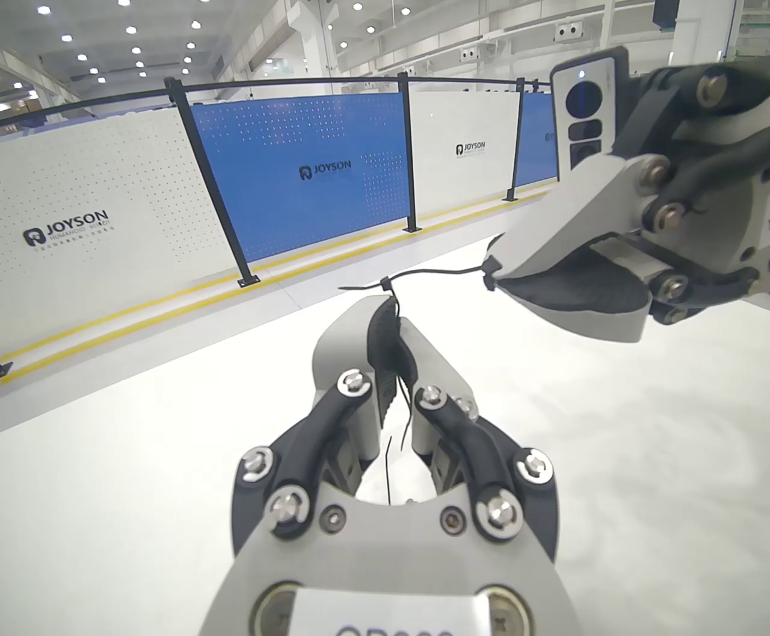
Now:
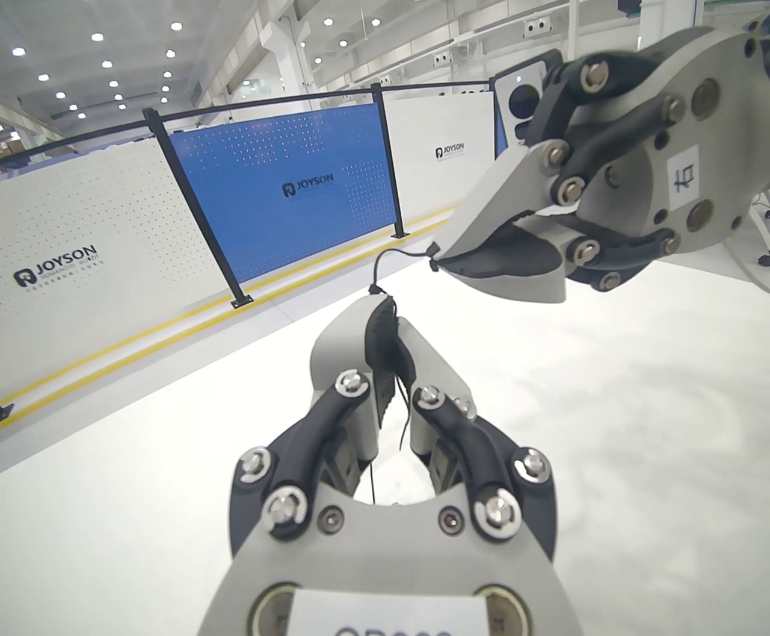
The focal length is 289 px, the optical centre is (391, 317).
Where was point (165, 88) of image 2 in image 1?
[187, 59]
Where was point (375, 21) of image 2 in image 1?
[405, 11]
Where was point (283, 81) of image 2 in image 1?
[307, 62]
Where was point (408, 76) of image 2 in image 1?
[433, 69]
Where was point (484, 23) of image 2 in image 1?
[515, 23]
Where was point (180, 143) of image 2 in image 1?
[200, 115]
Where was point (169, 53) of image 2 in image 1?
[195, 24]
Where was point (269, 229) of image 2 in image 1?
[282, 211]
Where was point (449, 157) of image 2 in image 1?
[469, 155]
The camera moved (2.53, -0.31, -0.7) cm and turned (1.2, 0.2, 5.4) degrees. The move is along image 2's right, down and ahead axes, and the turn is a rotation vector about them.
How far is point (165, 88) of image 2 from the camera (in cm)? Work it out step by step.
In image 1: (187, 59)
Lens distortion: too large to triangulate
Depth by eye ≈ 441.5 cm
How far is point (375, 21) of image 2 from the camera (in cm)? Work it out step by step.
In image 1: (405, 11)
Lens distortion: too large to triangulate
Depth by eye ≈ 432.6 cm
